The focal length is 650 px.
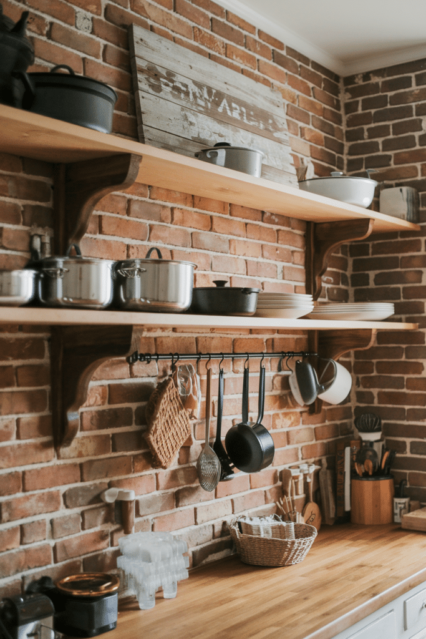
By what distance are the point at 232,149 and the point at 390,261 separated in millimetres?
1324

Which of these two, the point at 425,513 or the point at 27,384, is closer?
the point at 27,384

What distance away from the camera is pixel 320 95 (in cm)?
301

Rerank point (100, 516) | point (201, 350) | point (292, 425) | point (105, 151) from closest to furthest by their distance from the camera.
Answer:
point (105, 151) < point (100, 516) < point (201, 350) < point (292, 425)

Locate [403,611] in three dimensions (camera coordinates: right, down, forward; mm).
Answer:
(618, 947, 2109)

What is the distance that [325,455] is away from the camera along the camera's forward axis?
114 inches

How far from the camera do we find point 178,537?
85.3 inches

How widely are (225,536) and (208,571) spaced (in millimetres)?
184

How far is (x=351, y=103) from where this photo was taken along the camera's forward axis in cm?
316

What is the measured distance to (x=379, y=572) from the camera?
217cm

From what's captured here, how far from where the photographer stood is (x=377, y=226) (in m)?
2.85

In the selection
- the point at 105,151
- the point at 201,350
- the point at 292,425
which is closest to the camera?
the point at 105,151

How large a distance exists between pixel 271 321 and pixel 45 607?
3.36 feet

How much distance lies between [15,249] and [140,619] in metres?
1.06

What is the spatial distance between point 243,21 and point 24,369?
1655mm

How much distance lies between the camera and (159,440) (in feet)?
6.67

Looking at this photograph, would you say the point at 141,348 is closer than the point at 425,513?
Yes

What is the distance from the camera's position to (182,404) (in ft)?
7.02

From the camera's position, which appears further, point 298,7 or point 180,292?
point 298,7

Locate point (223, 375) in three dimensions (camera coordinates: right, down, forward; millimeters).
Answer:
(39, 205, 2365)

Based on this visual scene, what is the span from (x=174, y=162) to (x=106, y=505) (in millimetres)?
1011

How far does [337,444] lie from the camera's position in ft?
9.68

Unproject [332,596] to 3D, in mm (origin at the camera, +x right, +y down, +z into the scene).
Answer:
(359, 829, 1951)
